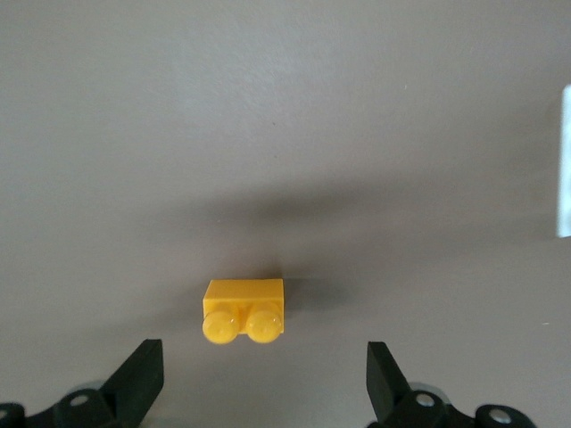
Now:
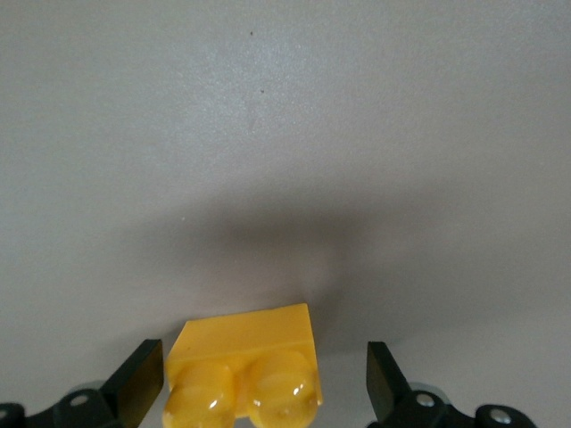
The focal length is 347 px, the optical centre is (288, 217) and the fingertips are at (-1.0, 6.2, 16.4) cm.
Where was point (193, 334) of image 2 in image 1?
[216, 287]
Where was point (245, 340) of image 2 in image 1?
[246, 294]
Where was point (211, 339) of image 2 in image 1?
[227, 291]
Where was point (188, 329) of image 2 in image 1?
[213, 284]
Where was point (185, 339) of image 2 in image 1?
[212, 289]
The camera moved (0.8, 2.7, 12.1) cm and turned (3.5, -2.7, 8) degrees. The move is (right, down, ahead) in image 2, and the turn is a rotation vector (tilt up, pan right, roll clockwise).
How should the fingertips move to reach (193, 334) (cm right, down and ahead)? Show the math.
In image 1: (216, 287)
Lens distortion: small
Without the rotation = (216, 287) rotated by (-3.5, 2.7, -8) degrees = (244, 317)
Shift in x = 244 − 193 = 51 px
Pixels from centre = 244 − 288 = -44 px
Depth = (focal length × move right − pixels from centre × move ahead) ÷ shift = (347 × 0.8 − (-44) × 12.1) ÷ 51 = (277.6 − (-532.4)) ÷ 51 = 810 ÷ 51 = 15.9 cm
Right of the camera = (x − centre x) × depth ÷ focal length = (193 − 288) × 15.9 ÷ 347 = -4.4 cm
Down from the camera = (y − centre y) × depth ÷ focal length = (334 − 217) × 15.9 ÷ 347 = 5.4 cm
Offset = (right, down, depth) − fingertips = (-4.4, 5.4, 15.9) − (-1.0, 6.2, 16.4) = (-3.4, -0.8, -0.5) cm
Would the fingertips close on that exact spot? maybe
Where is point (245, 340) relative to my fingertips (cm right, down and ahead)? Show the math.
In image 1: (246, 294)
Lens distortion: small
Without the rotation = (246, 294) rotated by (-3.5, 2.7, -8) degrees = (275, 320)
Shift in x = 275 − 245 = 30 px
Pixels from centre = 275 − 288 = -13 px
Depth = (focal length × move right − pixels from centre × move ahead) ÷ shift = (347 × 0.8 − (-13) × 12.1) ÷ 30 = (277.6 − (-157.3)) ÷ 30 = 434.9 ÷ 30 = 14.5 cm
Right of the camera = (x − centre x) × depth ÷ focal length = (245 − 288) × 14.5 ÷ 347 = -1.8 cm
Down from the camera = (y − centre y) × depth ÷ focal length = (340 − 217) × 14.5 ÷ 347 = 5.1 cm
Offset = (right, down, depth) − fingertips = (-1.8, 5.1, 14.5) − (-1.0, 6.2, 16.4) = (-0.8, -1.1, -1.9) cm
Would the fingertips close on that exact spot? maybe
